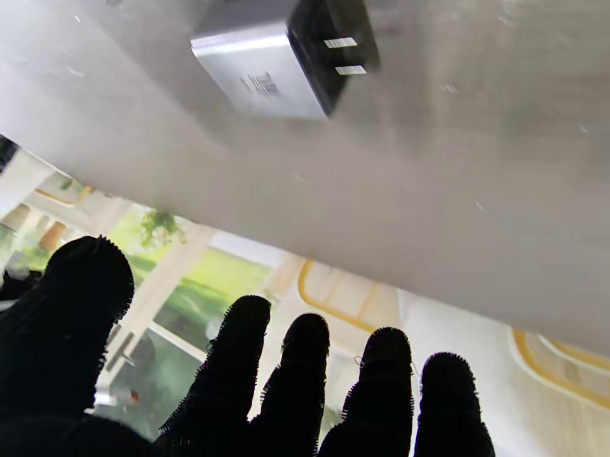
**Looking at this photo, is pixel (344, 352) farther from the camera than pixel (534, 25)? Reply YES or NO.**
YES.

